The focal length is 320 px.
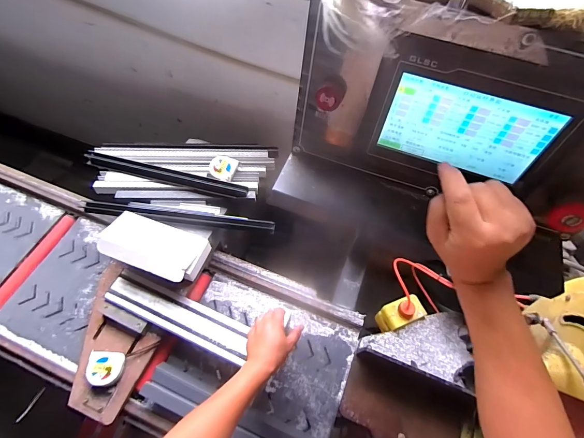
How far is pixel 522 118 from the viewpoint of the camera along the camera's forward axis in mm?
310

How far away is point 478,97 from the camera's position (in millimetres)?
308

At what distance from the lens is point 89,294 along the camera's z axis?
2.679ft

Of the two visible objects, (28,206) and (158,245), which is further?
(28,206)

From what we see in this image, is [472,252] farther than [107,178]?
No

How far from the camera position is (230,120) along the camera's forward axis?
110.1cm

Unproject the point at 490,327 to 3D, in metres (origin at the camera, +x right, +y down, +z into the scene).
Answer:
(0.207, 0.113, 0.337)

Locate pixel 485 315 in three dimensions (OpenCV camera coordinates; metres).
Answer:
(0.202, 0.101, 0.339)

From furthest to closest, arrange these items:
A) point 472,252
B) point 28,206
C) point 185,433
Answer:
1. point 28,206
2. point 185,433
3. point 472,252

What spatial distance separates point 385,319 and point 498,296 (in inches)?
20.25

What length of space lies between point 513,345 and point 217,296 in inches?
25.91

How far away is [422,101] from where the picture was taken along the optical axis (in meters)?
0.329

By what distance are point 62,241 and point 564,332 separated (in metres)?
1.149

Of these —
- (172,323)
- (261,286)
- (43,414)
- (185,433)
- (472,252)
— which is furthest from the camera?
(43,414)

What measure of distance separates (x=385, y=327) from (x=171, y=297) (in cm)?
52.9

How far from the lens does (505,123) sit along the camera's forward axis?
0.317 meters

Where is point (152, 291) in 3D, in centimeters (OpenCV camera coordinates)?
(-32.5, 16.8, 75.5)

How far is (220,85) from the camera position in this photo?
3.371 feet

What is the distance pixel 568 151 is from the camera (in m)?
0.313

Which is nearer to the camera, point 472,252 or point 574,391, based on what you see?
point 472,252

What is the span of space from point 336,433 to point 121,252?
2.878ft

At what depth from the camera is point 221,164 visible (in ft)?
2.727

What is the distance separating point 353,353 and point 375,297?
0.165 meters
